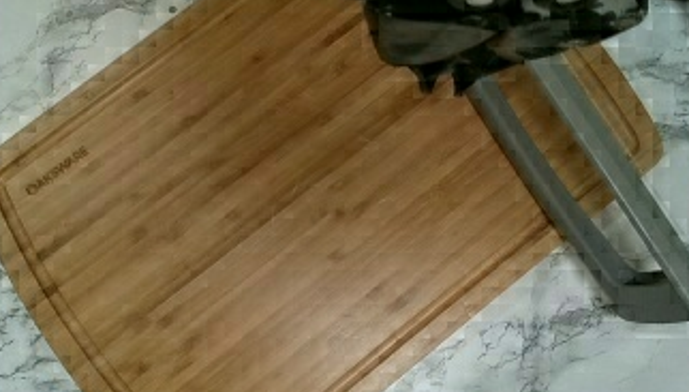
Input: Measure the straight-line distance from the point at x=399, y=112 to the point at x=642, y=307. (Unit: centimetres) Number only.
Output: 19.9
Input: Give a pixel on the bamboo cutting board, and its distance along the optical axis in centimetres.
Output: x=294, y=245, 44.7cm
